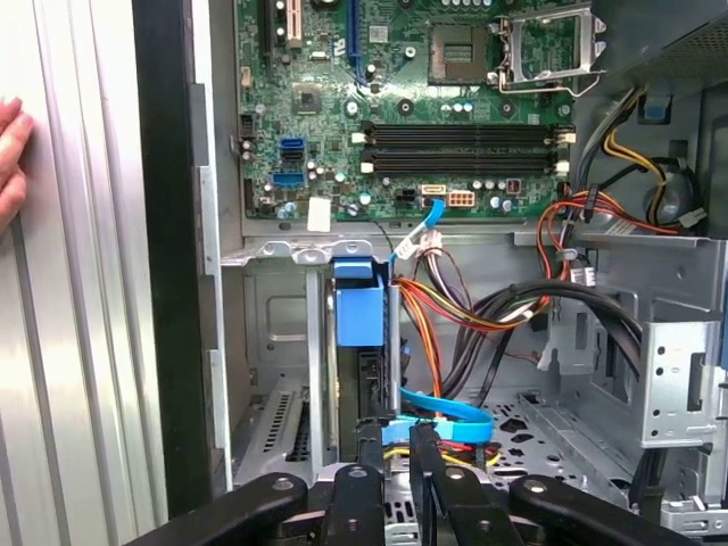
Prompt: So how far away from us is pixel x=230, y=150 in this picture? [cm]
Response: The depth is 31.1 cm.

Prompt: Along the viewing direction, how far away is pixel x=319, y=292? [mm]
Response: The camera is 210 mm from pixel x=319, y=292.

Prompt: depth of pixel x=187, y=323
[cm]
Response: 18.6 cm.

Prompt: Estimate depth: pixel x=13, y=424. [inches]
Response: Estimated at 14.5 in.

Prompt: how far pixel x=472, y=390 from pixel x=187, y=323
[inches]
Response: 10.2 in or so.

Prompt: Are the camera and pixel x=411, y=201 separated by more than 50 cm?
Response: no

